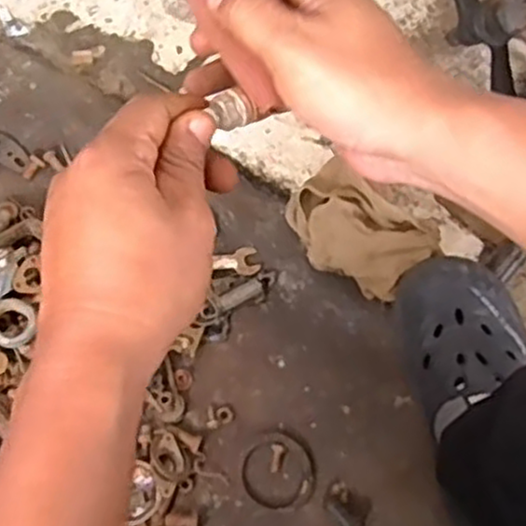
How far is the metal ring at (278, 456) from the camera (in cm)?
68.9
